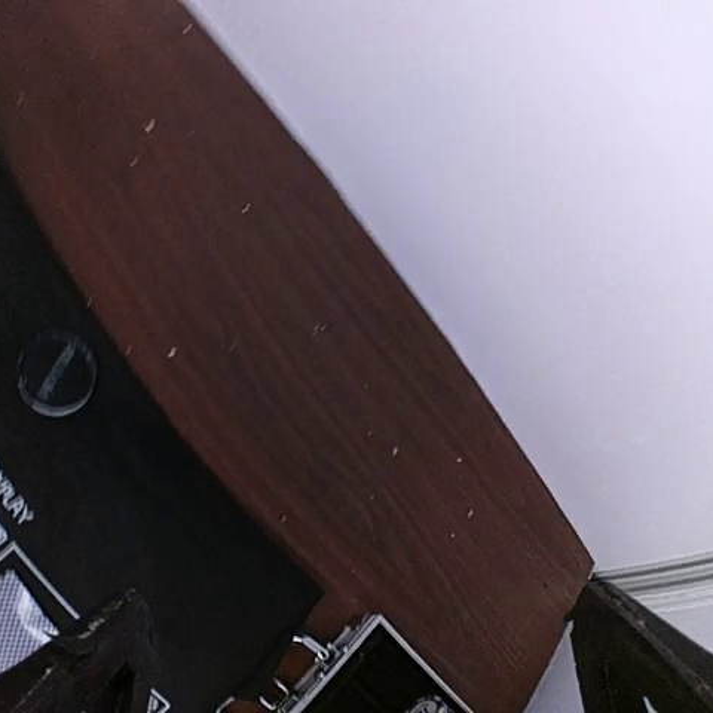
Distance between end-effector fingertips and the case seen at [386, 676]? 13.1 in
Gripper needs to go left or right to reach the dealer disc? left
